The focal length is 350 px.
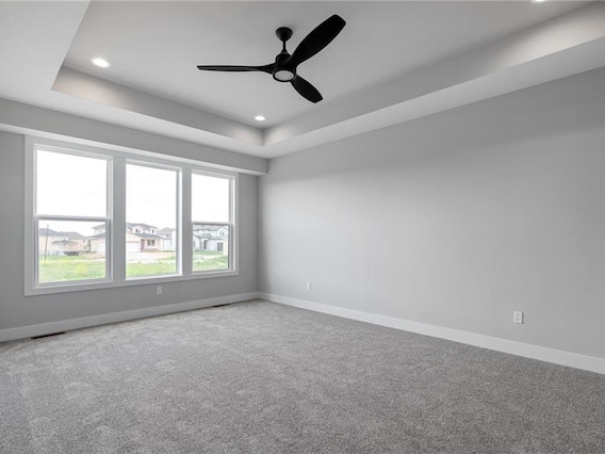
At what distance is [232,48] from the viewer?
10.5ft

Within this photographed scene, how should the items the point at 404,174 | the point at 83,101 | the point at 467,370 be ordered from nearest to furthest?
the point at 467,370 < the point at 83,101 < the point at 404,174

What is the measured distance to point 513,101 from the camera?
365 centimetres

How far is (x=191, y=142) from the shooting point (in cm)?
525

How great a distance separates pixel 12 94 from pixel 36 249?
177 cm

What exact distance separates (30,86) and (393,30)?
11.4 feet

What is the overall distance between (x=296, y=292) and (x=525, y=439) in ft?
13.3

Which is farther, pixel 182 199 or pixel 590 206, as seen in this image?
pixel 182 199

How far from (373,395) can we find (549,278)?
2154 millimetres

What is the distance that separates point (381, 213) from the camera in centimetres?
477

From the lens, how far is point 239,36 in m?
3.02

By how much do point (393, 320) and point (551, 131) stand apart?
2707 millimetres

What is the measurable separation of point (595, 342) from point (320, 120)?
3.73 metres

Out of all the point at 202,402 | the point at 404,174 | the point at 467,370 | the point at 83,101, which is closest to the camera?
the point at 202,402

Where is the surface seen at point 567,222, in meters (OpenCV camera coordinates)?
(2.47, -0.04, 3.33)

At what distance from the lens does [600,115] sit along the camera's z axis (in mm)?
3179

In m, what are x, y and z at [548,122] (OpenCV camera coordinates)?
(2.38, -1.02, 3.45)

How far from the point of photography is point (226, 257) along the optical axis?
6.26 meters

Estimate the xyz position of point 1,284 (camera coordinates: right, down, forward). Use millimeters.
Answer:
(-3378, 640, 3782)

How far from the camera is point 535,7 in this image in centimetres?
274

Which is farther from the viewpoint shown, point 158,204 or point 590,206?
point 158,204

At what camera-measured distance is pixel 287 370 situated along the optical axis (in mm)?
3065

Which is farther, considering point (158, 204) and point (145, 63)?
point (158, 204)
